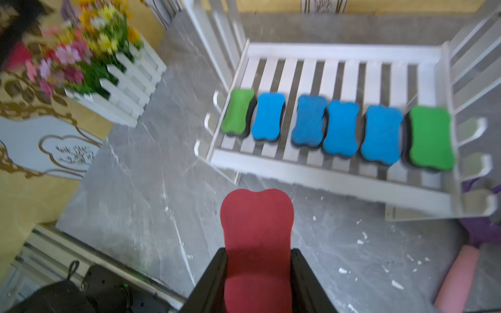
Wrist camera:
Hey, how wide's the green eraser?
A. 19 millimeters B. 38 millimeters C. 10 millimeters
B
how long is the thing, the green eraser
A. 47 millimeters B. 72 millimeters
B
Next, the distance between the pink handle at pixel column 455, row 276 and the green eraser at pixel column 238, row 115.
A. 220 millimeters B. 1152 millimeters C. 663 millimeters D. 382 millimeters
D
